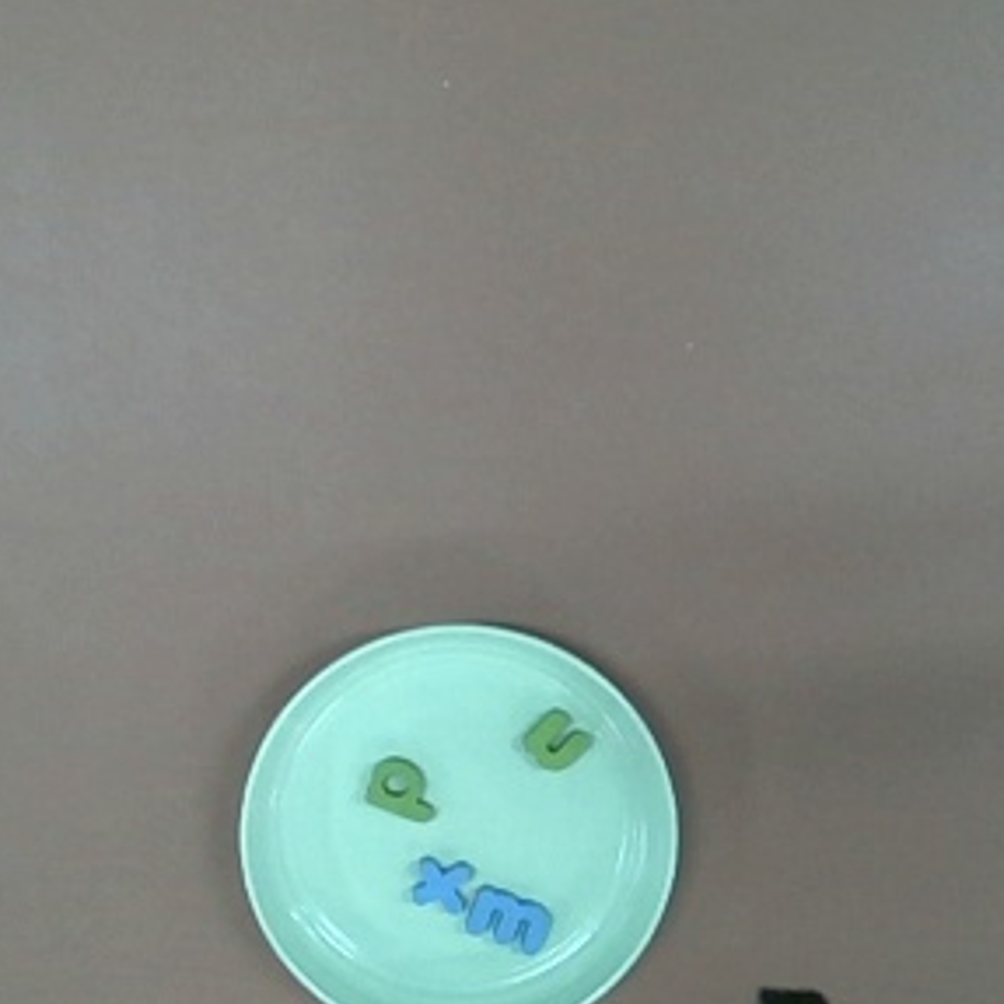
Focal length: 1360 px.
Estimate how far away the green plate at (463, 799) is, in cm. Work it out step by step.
True size ≈ 19.9 cm
Edge pixels: (243, 836), (676, 836)
Size in pixels = 676 - 243 = 433 px
Distance from the camera = focal length * true size / size in pixels = 1360 * 19.9 / 433 = 62.5 cm
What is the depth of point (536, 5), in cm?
60.1
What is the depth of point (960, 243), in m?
0.613
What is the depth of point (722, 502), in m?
0.627
